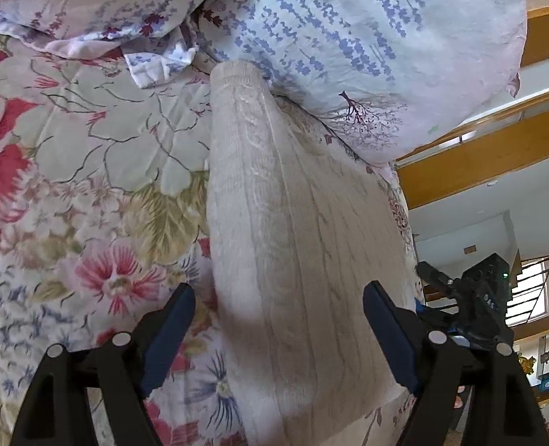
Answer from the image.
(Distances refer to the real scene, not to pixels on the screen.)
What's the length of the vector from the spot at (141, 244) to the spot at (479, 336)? 0.330 metres
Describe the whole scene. A cream knitted garment lies folded on a floral bedspread, next to pale bedding with blue and dark red flower prints. Black gripper fingers reach in from the bottom edge, and another black device is visible at the right. Wooden trim and white walls can be seen in the background.
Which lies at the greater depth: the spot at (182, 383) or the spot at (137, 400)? the spot at (182, 383)
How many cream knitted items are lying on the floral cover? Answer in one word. One
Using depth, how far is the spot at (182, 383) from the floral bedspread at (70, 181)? 0.106 metres
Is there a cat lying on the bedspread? No, there is no cat on the bedspread.
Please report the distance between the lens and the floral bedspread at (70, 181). 0.087 metres
